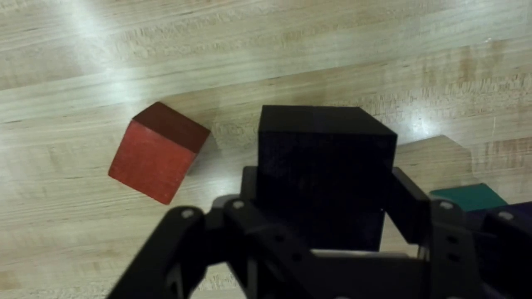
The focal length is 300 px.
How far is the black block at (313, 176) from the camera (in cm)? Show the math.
Actual span ≈ 5.9 cm
Edges: (257, 173), (380, 180)
Apparent span = √((380 - 257)² + (180 - 173)²) = 123 px
Depth = focal length · actual span / apparent span = 300 · 5.9 / 123 = 14.4 cm
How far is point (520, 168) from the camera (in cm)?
25.6
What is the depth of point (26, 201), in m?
0.29
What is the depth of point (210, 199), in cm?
28.3
